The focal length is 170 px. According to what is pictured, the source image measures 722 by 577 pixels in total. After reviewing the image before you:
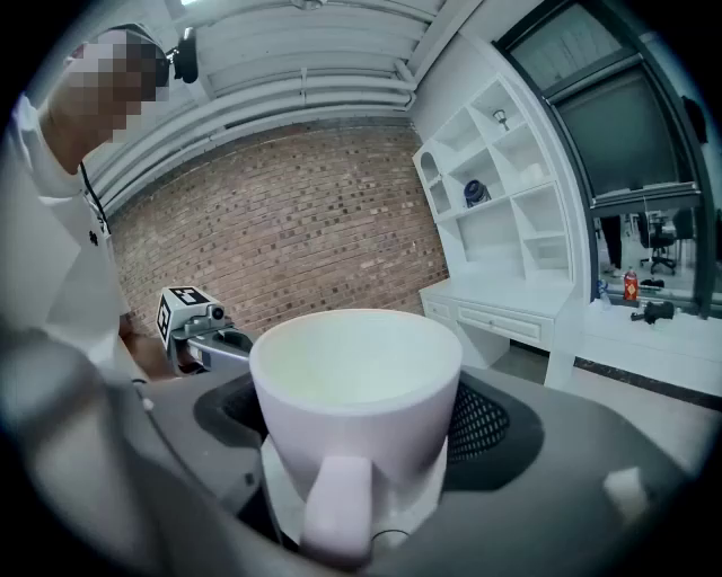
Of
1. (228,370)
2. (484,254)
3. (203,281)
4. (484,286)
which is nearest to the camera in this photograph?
(228,370)

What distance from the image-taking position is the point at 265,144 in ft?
3.679

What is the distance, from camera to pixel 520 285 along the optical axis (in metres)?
0.758

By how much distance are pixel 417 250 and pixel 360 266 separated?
0.571 meters

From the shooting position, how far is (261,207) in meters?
1.167

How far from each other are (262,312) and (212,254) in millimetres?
624

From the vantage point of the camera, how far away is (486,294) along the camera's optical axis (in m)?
0.852

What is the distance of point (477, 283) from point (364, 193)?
1.149 m

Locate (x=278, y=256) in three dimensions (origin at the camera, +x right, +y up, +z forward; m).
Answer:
(-0.645, 0.203, 1.225)

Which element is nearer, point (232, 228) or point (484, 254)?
point (232, 228)

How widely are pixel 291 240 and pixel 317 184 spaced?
0.516m

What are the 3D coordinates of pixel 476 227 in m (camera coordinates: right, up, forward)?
(1.007, 0.492, 1.301)

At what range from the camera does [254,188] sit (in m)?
1.139

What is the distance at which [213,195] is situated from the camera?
1050mm

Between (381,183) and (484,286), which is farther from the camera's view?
(381,183)

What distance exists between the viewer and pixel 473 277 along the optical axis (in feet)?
3.978

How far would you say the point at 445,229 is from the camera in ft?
4.647
